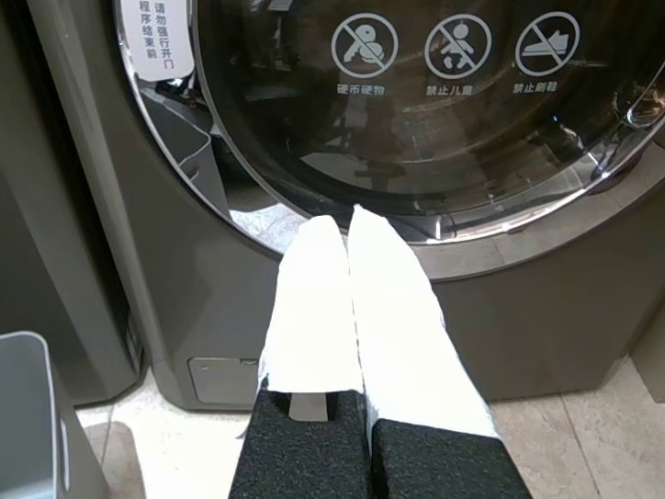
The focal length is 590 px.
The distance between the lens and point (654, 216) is 65 cm.
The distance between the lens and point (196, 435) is 83 cm.
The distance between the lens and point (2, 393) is 68 cm.
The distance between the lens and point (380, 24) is 51 cm.
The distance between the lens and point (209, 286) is 67 cm.
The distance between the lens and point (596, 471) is 81 cm.
